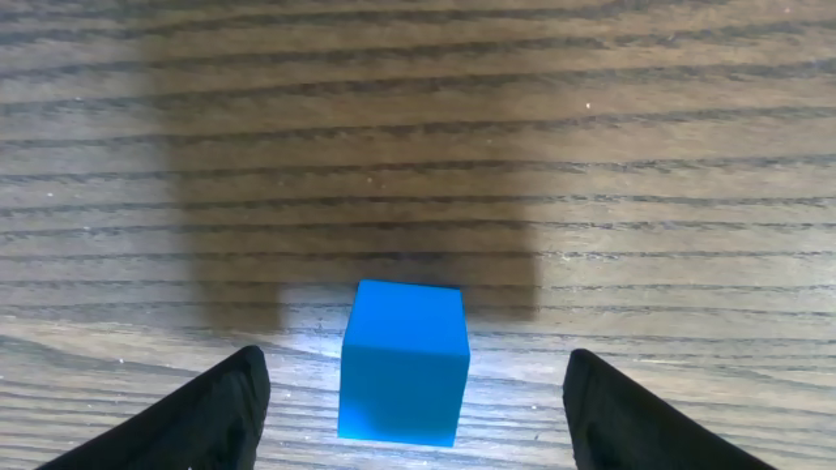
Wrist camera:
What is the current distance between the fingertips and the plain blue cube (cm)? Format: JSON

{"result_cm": 1.2}

